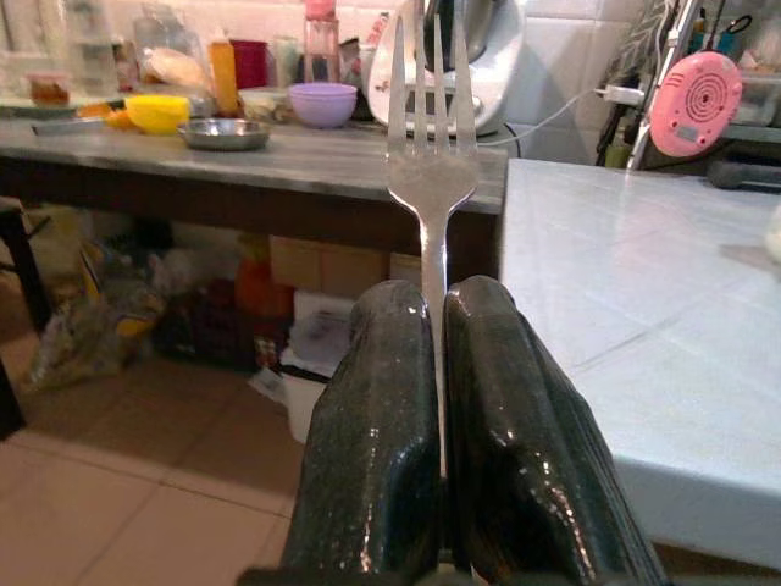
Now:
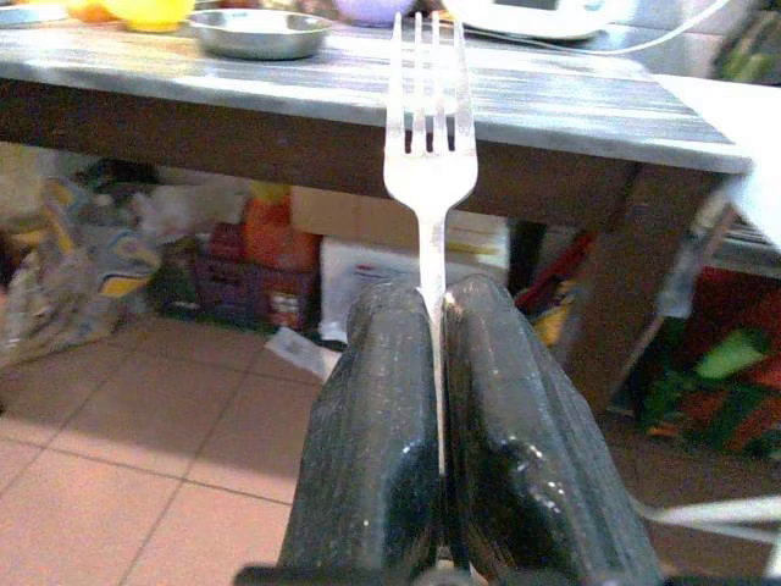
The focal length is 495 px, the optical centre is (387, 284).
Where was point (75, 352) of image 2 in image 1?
[89, 383]
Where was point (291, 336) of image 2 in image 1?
[270, 375]
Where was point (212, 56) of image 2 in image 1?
[191, 149]
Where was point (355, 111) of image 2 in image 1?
[263, 179]
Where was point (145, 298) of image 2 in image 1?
[152, 341]
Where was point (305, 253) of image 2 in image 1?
[282, 302]
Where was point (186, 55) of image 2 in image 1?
[173, 148]
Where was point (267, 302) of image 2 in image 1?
[252, 345]
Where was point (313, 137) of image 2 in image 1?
[242, 196]
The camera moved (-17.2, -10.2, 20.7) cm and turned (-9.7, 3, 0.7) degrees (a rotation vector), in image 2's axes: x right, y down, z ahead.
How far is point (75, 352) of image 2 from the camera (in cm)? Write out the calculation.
Match in image 1: (89, 383)
Lens distortion: small
Corrected for the turn = (89, 383) rotated by (9.7, -3, -0.7) degrees = (60, 304)
Parallax in y = 304 - 352 = -48 px
Pixels from centre = 304 - 284 = 20 px
Depth = (focal length · move down - pixels from centre · move ahead) / parallax = (495 · (-10.2) - 20 · 20.7) / (-48) = (-5049 - 414) / (-48) = -5463 / (-48) = 113.8 cm
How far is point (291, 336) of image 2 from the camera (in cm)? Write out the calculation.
Match in image 1: (270, 375)
Lens distortion: small
Corrected for the turn = (270, 375) rotated by (9.7, -3, -0.7) degrees = (245, 292)
Parallax in x = 245 - 291 = -46 px
Pixels from centre = 245 - 387 = -142 px
Depth = (focal length · move right - pixels from centre · move ahead) / parallax = (495 · (-17.2) - (-142) · 20.7) / (-46) = (-8514 - (-2939.4)) / (-46) = -5574.6 / (-46) = 121.2 cm
